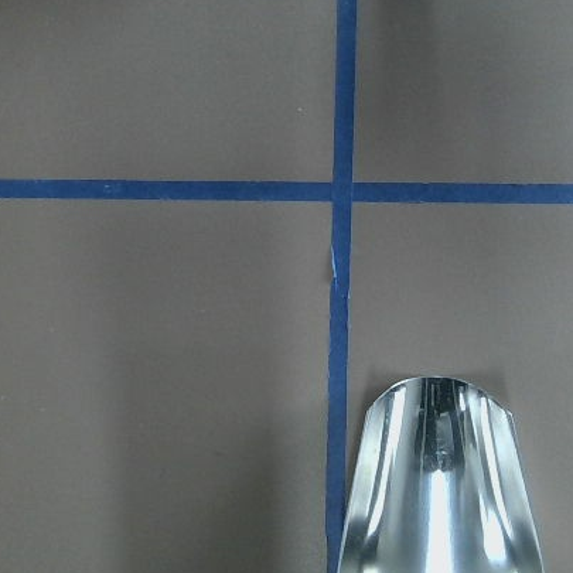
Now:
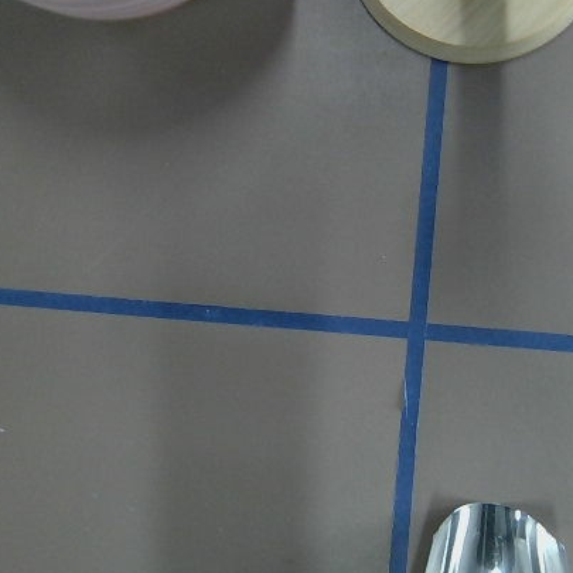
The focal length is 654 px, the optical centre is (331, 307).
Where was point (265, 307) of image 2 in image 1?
[170, 177]
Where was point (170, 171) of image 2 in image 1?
[51, 29]
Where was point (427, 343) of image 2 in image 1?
[355, 204]
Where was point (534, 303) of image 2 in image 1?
[472, 150]
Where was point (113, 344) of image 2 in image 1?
[7, 231]
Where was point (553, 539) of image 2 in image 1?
[503, 411]
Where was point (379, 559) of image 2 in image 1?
[316, 446]
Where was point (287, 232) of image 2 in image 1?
[189, 89]
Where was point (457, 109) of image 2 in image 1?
out of view
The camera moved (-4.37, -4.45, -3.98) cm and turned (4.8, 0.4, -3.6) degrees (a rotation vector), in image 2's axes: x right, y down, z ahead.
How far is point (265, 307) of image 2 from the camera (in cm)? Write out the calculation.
In image 1: (170, 177)
Lens distortion: small
With the camera's turn undone = (170, 177) rotated by (-4.8, -0.4, 3.6) degrees = (174, 223)
Shift in x = 174 − 265 = -91 px
Pixels from centre = 174 − 331 = -157 px
Depth = (focal length × move right − pixels from centre × move ahead) ÷ shift = (654 × (-4.37) − (-157) × (-3.98)) ÷ (-91) = (-2857.98 − 624.86) ÷ (-91) = -3482.84 ÷ (-91) = 38.3 cm
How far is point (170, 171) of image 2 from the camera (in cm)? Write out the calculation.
In image 1: (51, 29)
Lens distortion: small
With the camera's turn undone = (51, 29) rotated by (-4.8, -0.4, 3.6) degrees = (71, 74)
Shift in x = 71 − 170 = -99 px
Pixels from centre = 71 − 331 = -260 px
Depth = (focal length × move right − pixels from centre × move ahead) ÷ shift = (654 × (-4.37) − (-260) × (-3.98)) ÷ (-99) = (-2857.98 − 1034.8) ÷ (-99) = -3892.78 ÷ (-99) = 39.3 cm
